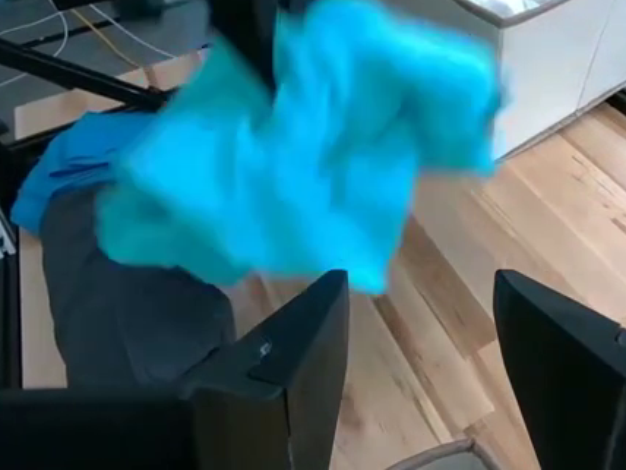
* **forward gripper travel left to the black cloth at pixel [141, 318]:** 9.0 in
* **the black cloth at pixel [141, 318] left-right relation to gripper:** left
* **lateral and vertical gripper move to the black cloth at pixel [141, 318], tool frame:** left: 8.2 in, down: 6.3 in
